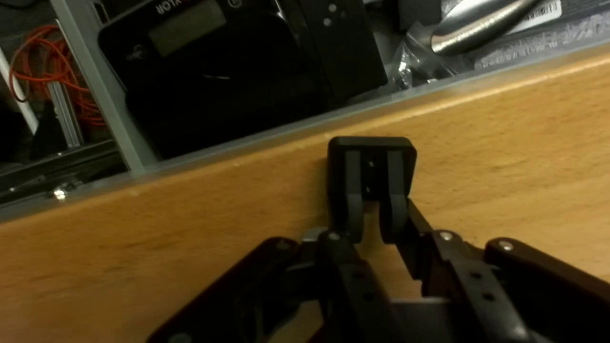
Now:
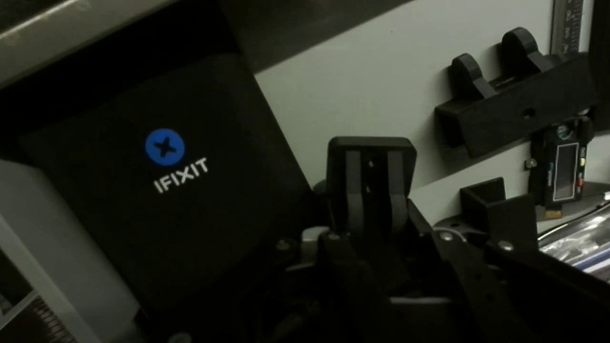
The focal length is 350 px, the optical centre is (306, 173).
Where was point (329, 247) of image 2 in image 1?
on the gripper
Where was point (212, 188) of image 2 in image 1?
out of view
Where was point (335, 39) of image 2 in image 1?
out of view
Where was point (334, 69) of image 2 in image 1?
out of view
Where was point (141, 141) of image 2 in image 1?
out of view
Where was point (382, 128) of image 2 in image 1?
out of view
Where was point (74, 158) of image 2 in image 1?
out of view
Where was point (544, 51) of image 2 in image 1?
out of view
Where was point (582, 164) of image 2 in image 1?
out of view
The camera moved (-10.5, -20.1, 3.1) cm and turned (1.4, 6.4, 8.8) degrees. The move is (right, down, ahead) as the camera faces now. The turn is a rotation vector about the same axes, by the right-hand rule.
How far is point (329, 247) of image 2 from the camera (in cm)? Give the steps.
In image 1: it moves with the camera, so can't triangulate
Estimated depth ≈ 11.9 cm
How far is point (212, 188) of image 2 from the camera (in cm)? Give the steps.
In image 1: out of view, so can't triangulate
Estimated depth ≈ 21.3 cm
